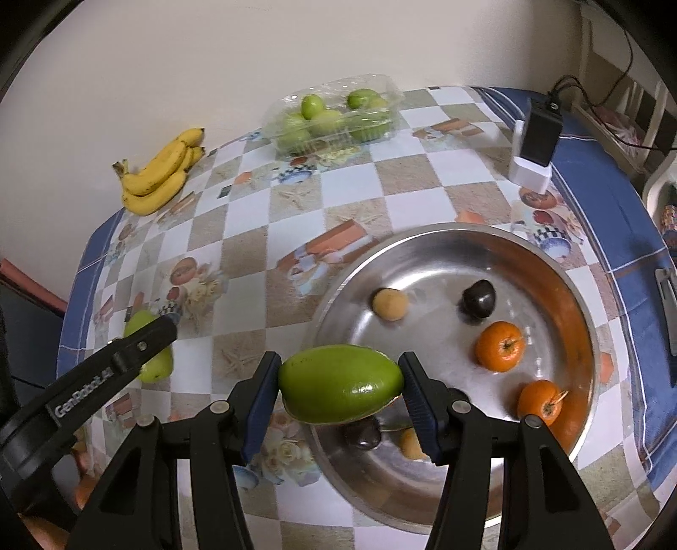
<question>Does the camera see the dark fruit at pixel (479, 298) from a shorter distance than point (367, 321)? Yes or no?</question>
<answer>yes</answer>
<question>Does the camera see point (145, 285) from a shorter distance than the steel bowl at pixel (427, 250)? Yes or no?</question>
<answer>no</answer>
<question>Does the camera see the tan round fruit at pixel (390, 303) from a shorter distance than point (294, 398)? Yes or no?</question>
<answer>no</answer>
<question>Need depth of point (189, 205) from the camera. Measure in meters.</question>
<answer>About 0.359 meters.</answer>
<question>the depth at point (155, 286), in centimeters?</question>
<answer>Approximately 30.9 centimeters.</answer>
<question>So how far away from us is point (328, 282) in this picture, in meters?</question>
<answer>It's 0.239 meters away.</answer>
